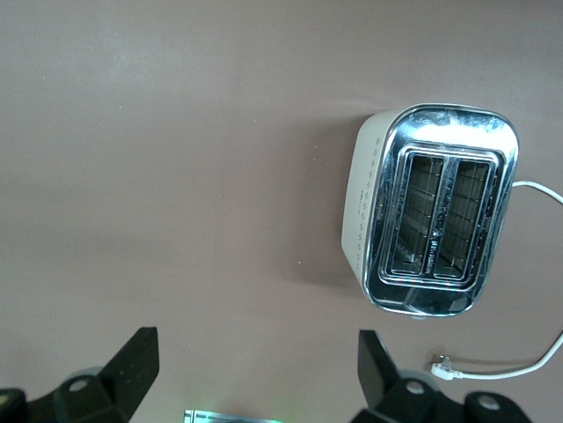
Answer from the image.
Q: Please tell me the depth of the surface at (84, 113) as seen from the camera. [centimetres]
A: about 53.4 centimetres
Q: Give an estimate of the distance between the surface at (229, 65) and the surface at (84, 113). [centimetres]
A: about 24.1 centimetres
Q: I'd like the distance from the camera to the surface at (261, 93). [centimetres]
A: about 52.9 centimetres
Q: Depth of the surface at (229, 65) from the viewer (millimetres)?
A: about 520 millimetres
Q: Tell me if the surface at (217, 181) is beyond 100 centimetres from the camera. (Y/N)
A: N
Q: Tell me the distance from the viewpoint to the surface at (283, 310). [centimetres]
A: about 60.9 centimetres
